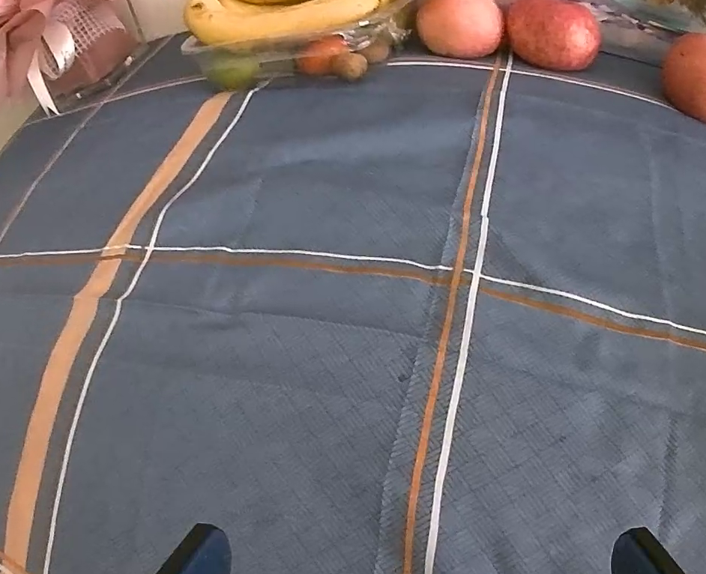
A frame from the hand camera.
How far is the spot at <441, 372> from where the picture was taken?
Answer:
Estimated at 20.6 cm.
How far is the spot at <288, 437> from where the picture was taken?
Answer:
Estimated at 20.0 cm.
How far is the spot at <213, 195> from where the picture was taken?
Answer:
Estimated at 30.8 cm.
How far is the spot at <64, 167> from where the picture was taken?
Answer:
Estimated at 40.5 cm.
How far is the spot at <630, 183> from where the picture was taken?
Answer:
Estimated at 25.7 cm.
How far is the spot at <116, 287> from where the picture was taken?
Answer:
Estimated at 27.9 cm.
